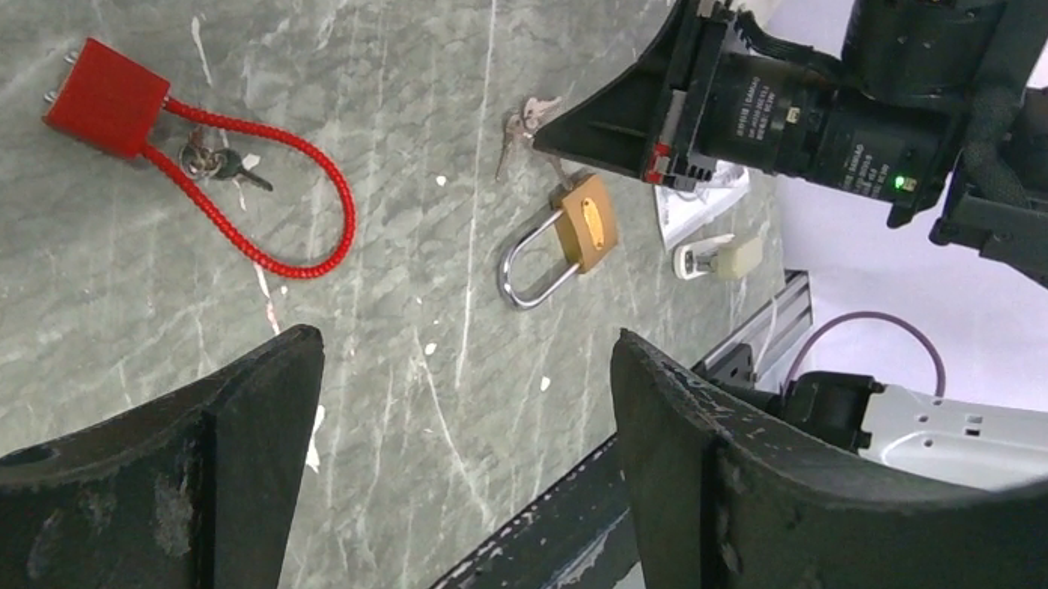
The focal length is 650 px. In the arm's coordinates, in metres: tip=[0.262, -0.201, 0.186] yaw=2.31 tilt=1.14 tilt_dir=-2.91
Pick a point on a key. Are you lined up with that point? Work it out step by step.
Key: at (234, 169)
Where the gripper would land if lowered vertically: (177, 311)
Error right in the picture: about 0.019 m
Error up in the picture: about 0.061 m
Picture right, in the arm's axes = (cos(yaw), sin(yaw)) = (cos(2.31), sin(2.31)) = (-0.674, 0.739)
Picture up, in the arm's axes = (-sin(yaw), cos(yaw)) = (-0.739, -0.674)
Move = error right * picture right + error up * picture up = 0.019 * (-0.674, 0.739) + 0.061 * (-0.739, -0.674) = (-0.058, -0.027) m
New position = tip + move = (0.262, -0.201) + (-0.058, -0.027) = (0.204, -0.228) m
Distance to move = sqrt((-0.058)^2 + (-0.027)^2) = 0.064 m
Lined up (within 0.02 m)? 0.064 >= 0.02, so no
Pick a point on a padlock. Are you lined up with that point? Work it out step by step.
Padlock: at (584, 220)
Where the gripper would land if lowered vertically: (177, 311)
Error right in the picture: about 0.257 m
Error up in the picture: about 0.056 m
Picture right, in the arm's axes = (cos(yaw), sin(yaw)) = (cos(2.31), sin(2.31)) = (-0.674, 0.739)
Picture up, in the arm's axes = (-sin(yaw), cos(yaw)) = (-0.739, -0.674)
Move = error right * picture right + error up * picture up = 0.257 * (-0.674, 0.739) + 0.056 * (-0.739, -0.674) = (-0.215, 0.152) m
New position = tip + move = (0.262, -0.201) + (-0.215, 0.152) = (0.047, -0.049) m
Distance to move = sqrt((-0.215)^2 + 0.152^2) = 0.263 m
Lined up (within 0.02 m)? 0.263 >= 0.02, so no
